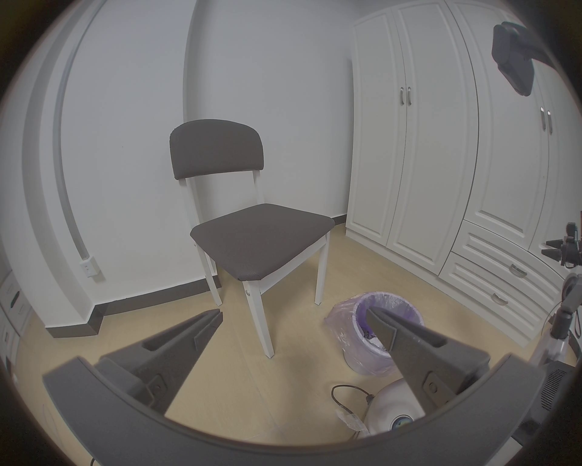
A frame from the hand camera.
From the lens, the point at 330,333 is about 57.1 cm away.
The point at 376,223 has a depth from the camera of 101.5 cm.
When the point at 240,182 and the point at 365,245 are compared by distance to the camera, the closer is the point at 240,182.
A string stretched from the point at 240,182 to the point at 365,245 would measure 101.4 cm.
